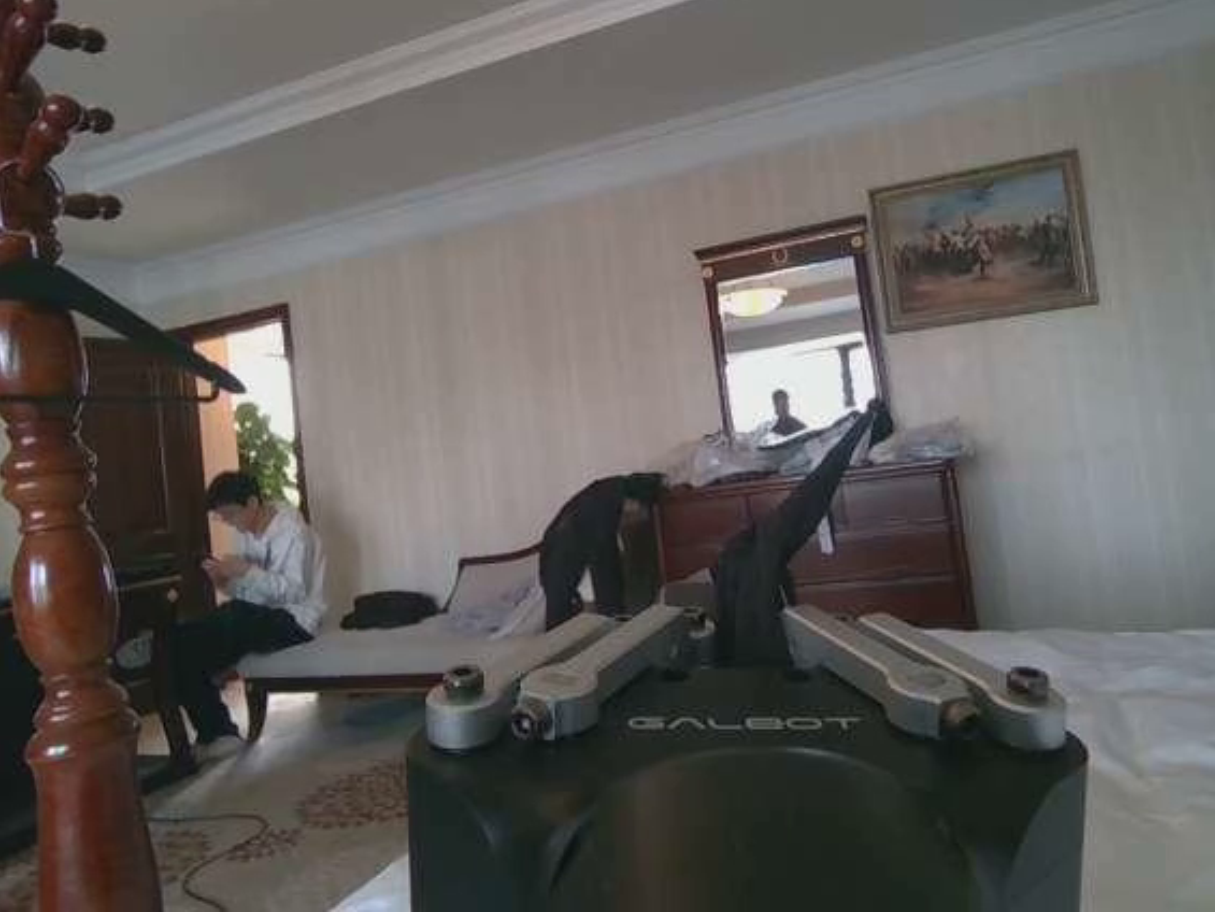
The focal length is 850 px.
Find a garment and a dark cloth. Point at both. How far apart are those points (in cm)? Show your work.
Garment: pixel (284, 579), depth ≈ 377.6 cm
Dark cloth: pixel (207, 644), depth ≈ 351.0 cm
Gap in the image plane ≈ 29.9 cm
Depth gap = 377.6 - 351.0 = 26.6 cm
Total distance = sqrt(gap in the image plane^2 + depth gap^2) = sqrt(29.9^2 + 26.6^2) = 40.0 cm
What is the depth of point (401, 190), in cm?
425.2
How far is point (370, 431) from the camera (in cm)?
443.2
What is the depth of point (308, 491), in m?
4.568
